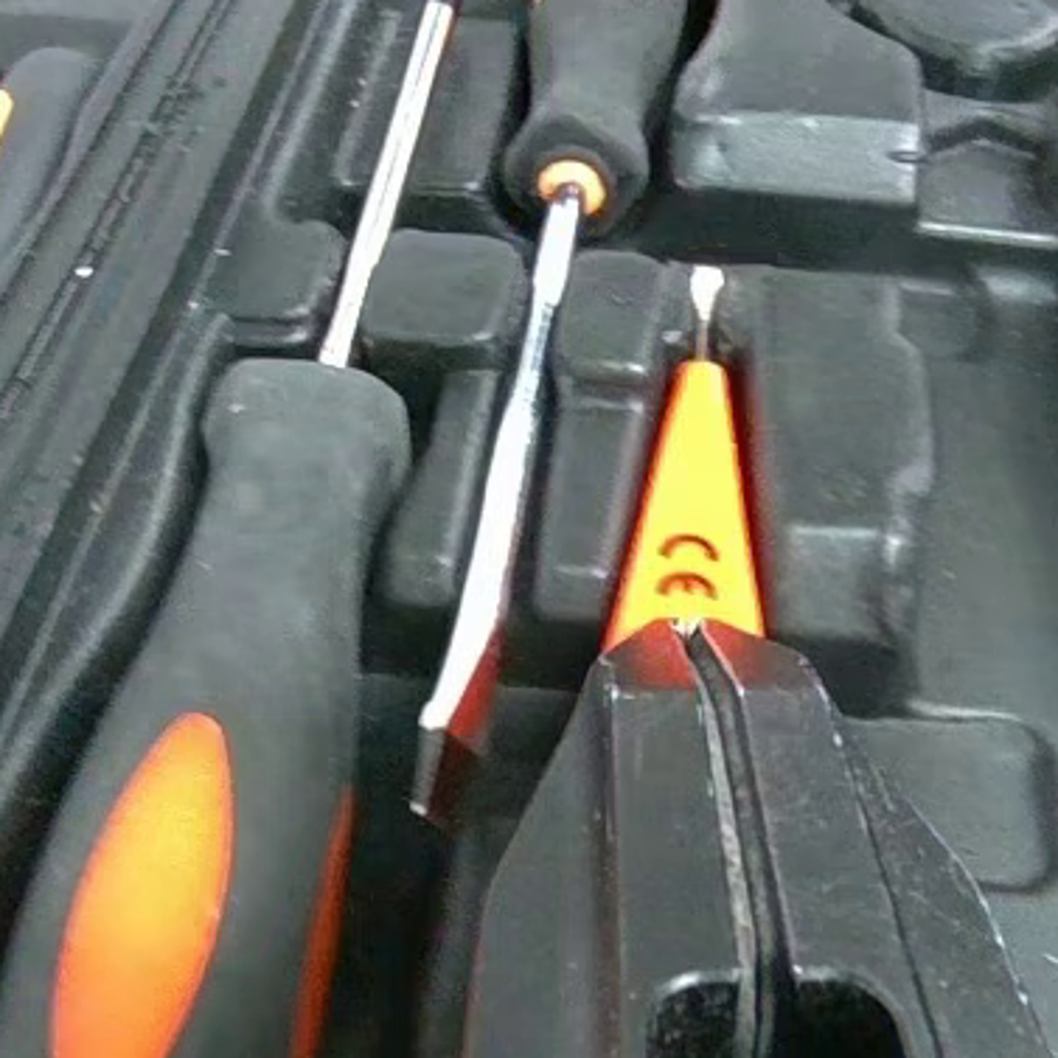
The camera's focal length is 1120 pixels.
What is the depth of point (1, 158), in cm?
13.5
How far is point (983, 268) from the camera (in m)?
0.16
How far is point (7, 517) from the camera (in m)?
0.10
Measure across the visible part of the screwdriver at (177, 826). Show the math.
Physical size ≈ 2.4 cm
Endpoints: (64, 799), (345, 867)
Size in the image = √((345 − 64)² + (867 − 799)²) = 289 px
